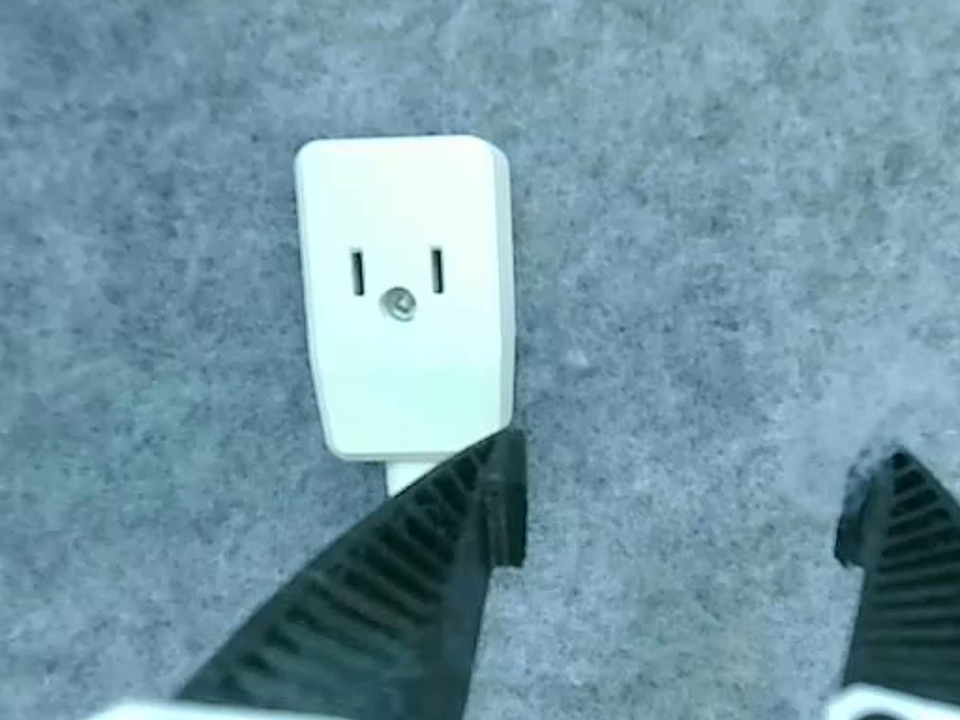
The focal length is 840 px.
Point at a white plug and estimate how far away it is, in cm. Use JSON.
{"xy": [405, 216], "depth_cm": 12.4}
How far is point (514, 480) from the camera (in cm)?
11.8
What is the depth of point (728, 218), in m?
0.141
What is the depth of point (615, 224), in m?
0.142
